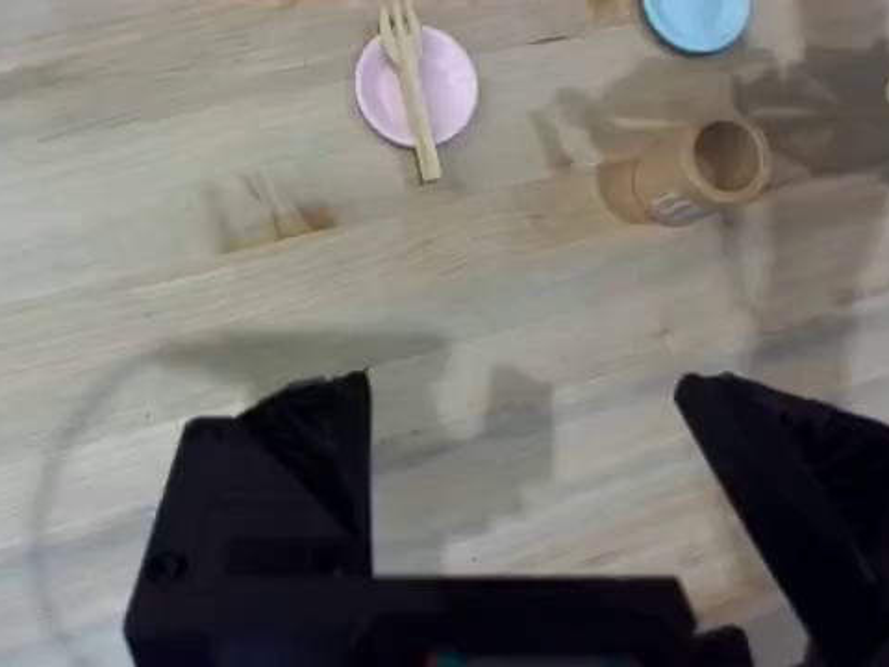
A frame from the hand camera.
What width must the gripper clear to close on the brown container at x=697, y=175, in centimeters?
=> 6
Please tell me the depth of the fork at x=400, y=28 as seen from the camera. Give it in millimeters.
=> 430
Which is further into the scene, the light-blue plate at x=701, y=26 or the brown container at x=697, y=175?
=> light-blue plate
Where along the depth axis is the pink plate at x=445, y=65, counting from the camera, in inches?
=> 17
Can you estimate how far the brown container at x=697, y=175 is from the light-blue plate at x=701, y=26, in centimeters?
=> 14
